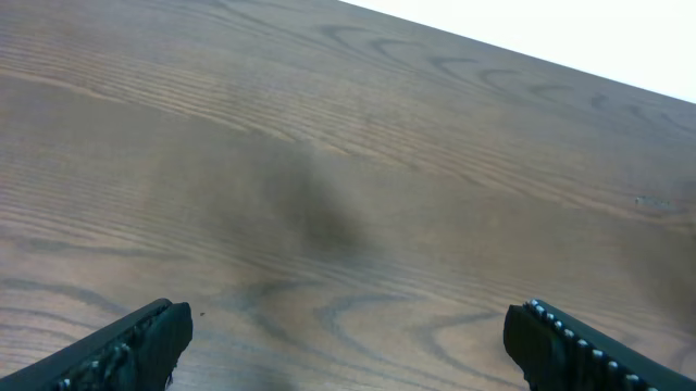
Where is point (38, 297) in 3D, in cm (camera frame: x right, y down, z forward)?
(-29.0, 9.4, 32.5)

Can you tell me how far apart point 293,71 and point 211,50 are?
4.82 inches

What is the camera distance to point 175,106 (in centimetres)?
45.9

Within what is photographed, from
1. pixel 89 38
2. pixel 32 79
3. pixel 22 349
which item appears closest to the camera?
pixel 22 349

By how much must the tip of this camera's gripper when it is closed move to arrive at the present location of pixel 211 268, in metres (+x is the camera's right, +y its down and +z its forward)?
(-0.146, 0.043, 0.277)

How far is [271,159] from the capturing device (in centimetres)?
45.3

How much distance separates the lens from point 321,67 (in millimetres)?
552

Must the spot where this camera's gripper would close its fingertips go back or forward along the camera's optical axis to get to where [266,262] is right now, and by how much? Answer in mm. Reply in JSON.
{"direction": "forward", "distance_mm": 293}

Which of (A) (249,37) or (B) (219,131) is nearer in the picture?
(B) (219,131)

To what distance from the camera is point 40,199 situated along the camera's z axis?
1.204 feet

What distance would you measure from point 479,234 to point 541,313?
0.401 meters

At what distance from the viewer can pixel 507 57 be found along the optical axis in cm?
68.3

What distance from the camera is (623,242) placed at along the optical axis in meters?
0.517

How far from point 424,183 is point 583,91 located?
44.4 centimetres

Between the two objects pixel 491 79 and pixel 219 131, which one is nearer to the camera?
pixel 219 131

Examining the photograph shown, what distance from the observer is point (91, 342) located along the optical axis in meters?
0.069

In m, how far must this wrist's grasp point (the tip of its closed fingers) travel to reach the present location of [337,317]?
0.297

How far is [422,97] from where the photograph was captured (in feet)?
1.876

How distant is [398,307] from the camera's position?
1.299 ft

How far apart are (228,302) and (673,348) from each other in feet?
1.813

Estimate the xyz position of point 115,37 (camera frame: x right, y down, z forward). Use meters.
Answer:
(-0.331, -0.224, 0.493)

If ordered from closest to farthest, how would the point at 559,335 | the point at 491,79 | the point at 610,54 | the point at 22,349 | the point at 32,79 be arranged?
the point at 559,335, the point at 22,349, the point at 32,79, the point at 491,79, the point at 610,54

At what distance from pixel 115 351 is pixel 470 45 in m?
0.736

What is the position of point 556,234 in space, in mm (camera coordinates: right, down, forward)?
(291, 54, 497)

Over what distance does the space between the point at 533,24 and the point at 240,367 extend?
73.9 cm

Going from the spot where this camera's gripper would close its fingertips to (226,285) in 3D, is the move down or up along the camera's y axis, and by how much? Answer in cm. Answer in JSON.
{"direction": "down", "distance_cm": 5.9}

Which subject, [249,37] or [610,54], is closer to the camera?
[249,37]
